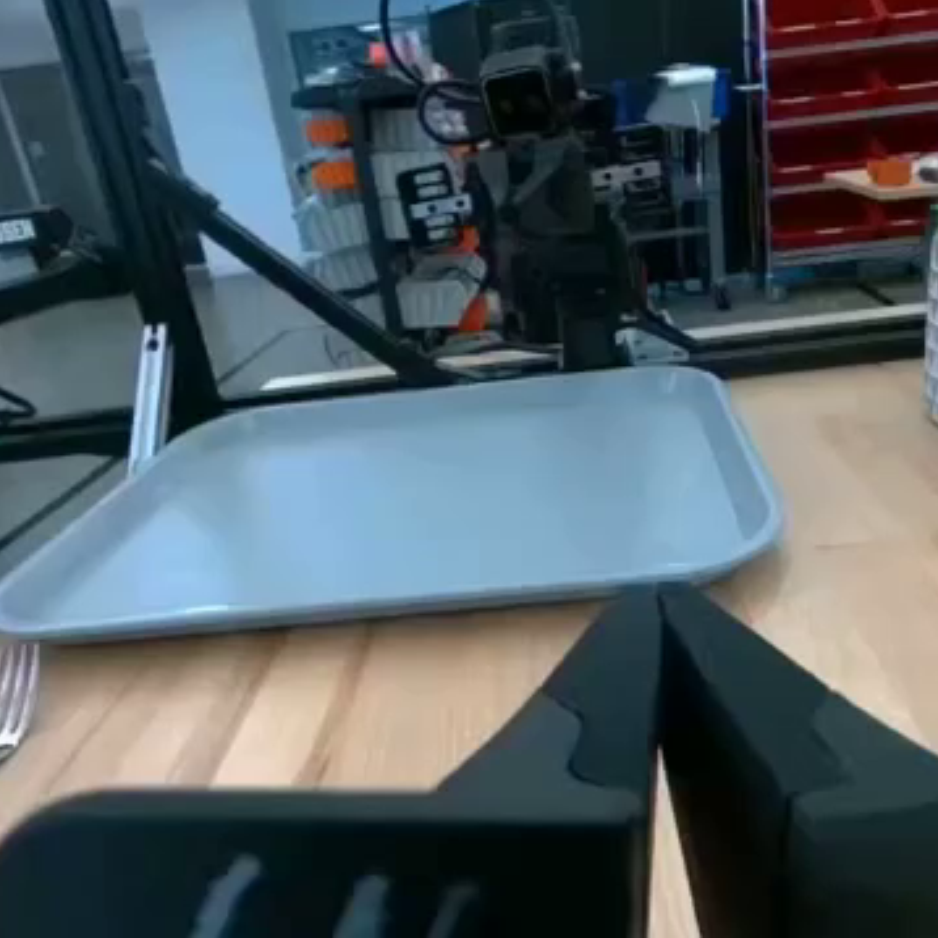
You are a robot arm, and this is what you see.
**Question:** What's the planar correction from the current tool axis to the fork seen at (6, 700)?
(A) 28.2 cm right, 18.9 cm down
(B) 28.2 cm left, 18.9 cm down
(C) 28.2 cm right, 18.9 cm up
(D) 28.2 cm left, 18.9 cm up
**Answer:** (B) 28.2 cm left, 18.9 cm down

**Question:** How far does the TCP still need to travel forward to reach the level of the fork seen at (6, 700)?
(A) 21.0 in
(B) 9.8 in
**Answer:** (B) 9.8 in

